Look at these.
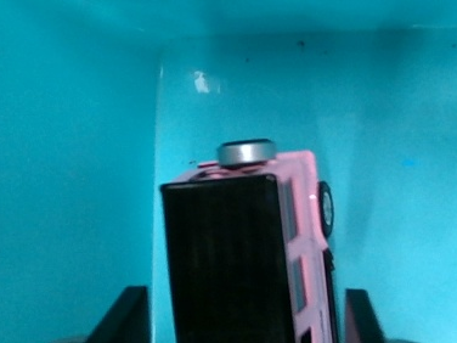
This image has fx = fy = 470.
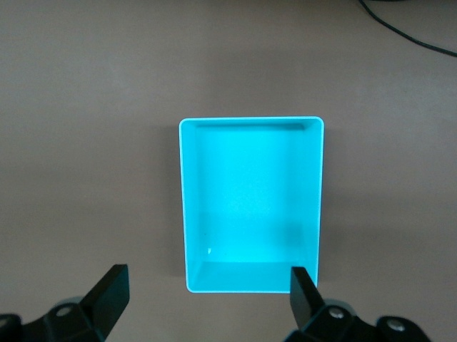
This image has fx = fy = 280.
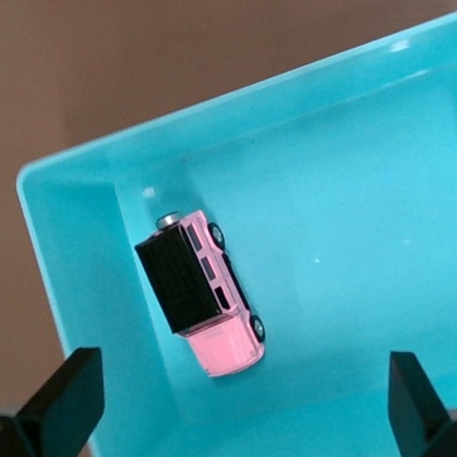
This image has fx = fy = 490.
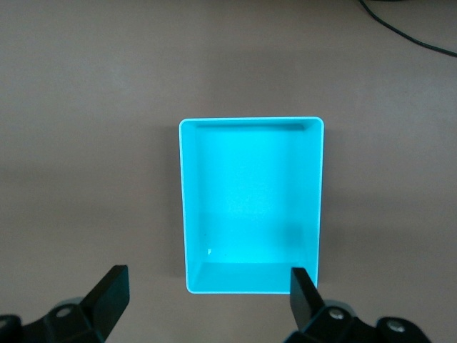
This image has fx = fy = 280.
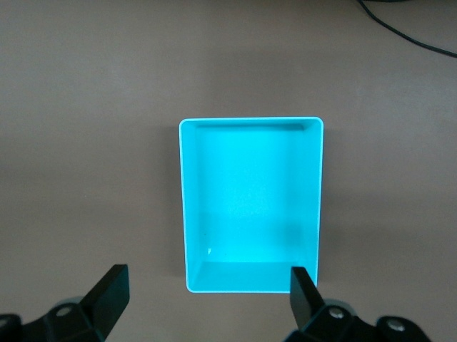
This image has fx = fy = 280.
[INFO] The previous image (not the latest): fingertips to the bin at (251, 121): 366 mm
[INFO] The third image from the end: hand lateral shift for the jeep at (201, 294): left: 45 mm
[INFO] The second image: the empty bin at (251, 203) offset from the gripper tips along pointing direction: 411 mm
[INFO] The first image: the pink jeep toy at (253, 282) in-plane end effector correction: right: 3 mm and up: 19 mm
